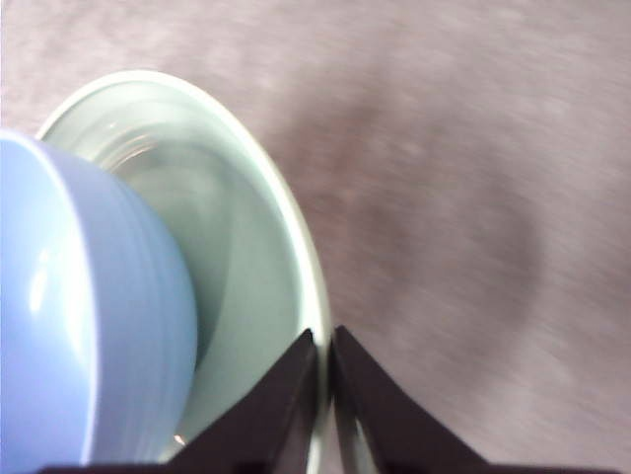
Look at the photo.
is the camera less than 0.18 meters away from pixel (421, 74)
No
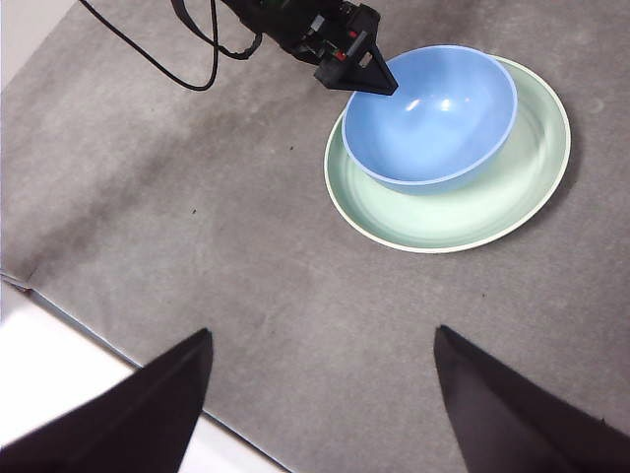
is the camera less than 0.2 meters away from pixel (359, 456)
No
